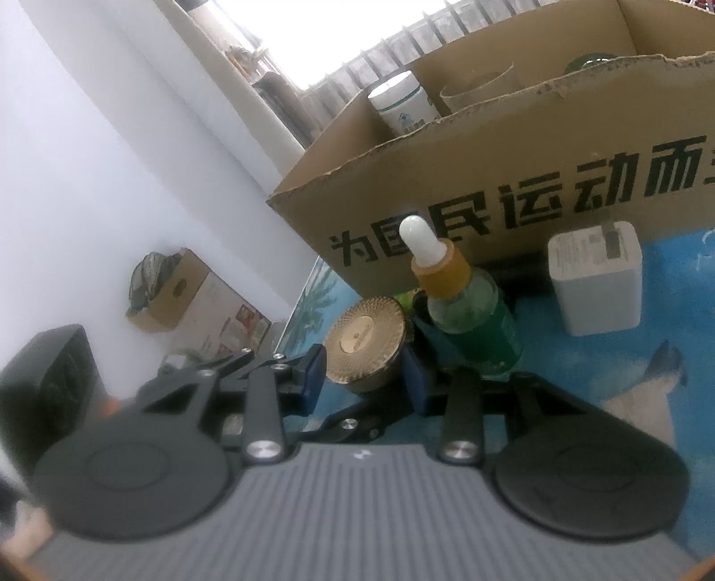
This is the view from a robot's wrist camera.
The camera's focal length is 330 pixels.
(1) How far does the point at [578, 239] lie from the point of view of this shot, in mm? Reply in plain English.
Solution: The point at [578, 239] sits 129mm from the camera.
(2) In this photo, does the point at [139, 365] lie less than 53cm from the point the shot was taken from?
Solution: no
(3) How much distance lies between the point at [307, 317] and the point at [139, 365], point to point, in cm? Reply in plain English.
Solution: The real-world distance between the point at [307, 317] and the point at [139, 365] is approximately 144.5cm.
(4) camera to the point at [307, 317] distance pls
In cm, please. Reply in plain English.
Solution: The point at [307, 317] has a depth from the camera of 32.4cm.
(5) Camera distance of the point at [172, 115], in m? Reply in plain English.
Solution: The point at [172, 115] sits 0.915m from the camera.
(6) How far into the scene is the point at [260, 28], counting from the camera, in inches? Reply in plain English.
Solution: From the lens, the point at [260, 28] is about 69.7in away.
